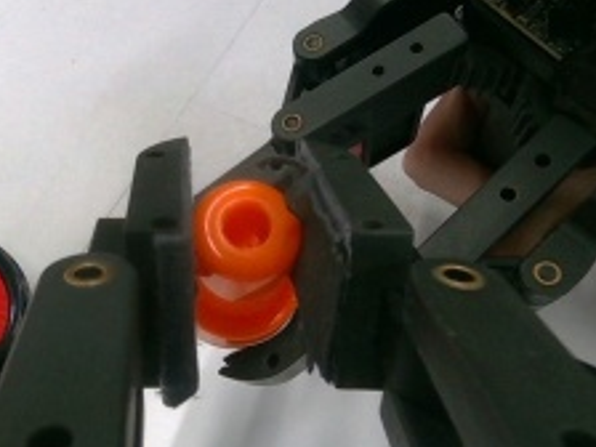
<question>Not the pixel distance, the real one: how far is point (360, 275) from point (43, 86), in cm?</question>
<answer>approximately 21.7cm</answer>
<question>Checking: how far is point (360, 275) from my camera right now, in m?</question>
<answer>approximately 0.086m</answer>
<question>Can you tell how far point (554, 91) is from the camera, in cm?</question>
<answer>approximately 13.6cm</answer>
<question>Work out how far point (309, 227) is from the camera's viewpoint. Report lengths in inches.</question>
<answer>approximately 4.0in</answer>
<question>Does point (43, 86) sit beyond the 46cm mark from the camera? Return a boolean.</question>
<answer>false</answer>
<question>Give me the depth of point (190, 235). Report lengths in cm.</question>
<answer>approximately 8.4cm</answer>
